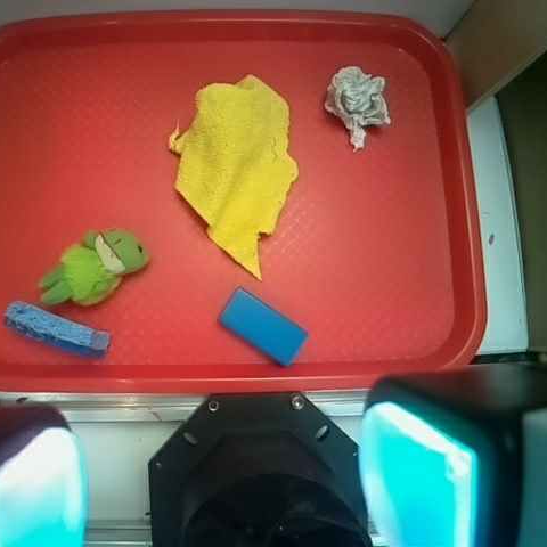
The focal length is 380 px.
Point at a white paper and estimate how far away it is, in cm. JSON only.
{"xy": [358, 103], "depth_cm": 29.1}
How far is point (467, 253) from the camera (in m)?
0.287
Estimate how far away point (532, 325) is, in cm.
29.1
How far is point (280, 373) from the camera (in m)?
0.275
